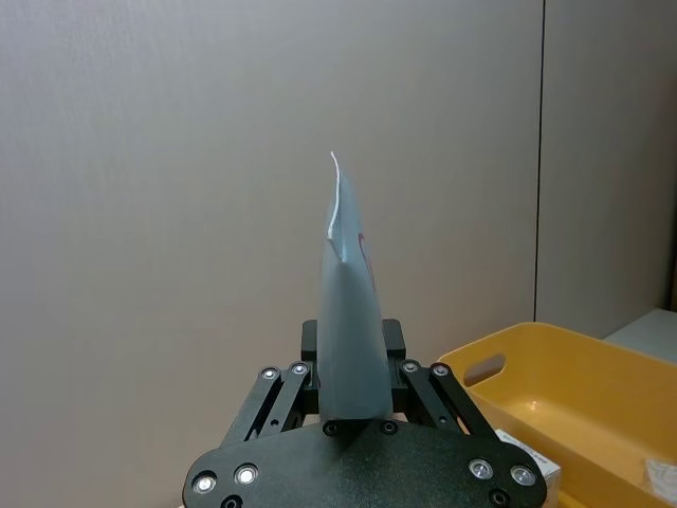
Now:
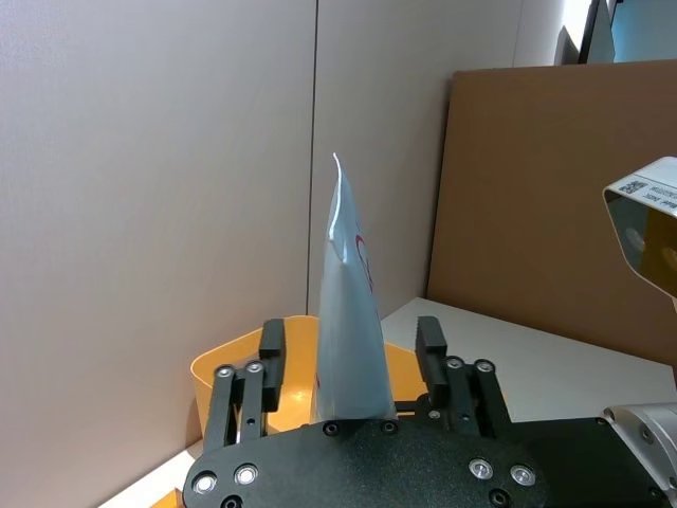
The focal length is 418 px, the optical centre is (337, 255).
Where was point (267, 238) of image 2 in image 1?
[497, 246]
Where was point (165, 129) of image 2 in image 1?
[416, 152]
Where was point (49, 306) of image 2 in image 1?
hidden
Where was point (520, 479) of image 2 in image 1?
on the gripper
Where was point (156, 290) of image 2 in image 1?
[407, 295]
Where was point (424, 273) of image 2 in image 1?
[665, 282]
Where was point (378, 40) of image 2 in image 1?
[608, 28]
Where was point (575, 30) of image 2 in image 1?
out of view
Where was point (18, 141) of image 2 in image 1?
[320, 175]
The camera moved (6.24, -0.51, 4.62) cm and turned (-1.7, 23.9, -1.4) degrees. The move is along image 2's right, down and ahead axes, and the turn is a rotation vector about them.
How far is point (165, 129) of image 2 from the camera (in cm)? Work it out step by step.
Same point in image 1: (416, 152)
Lens distortion: small
With the camera's turn undone = (416, 152) rotated by (1.7, -23.9, 1.4) degrees = (242, 138)
Disparity in x = 242 - 165 = 77 px
Pixels from centre = 242 - 337 = -95 px
Depth = (focal length × move right - pixels from centre × move ahead) / disparity = (418 × 6.24 - (-95) × 4.62) / 77 = (2608.32 - (-438.9)) / 77 = 3047.22 / 77 = 39.6 cm
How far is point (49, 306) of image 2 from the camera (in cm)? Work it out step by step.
Same point in image 1: hidden, so can't triangulate
Estimated depth ≈ 33.8 cm
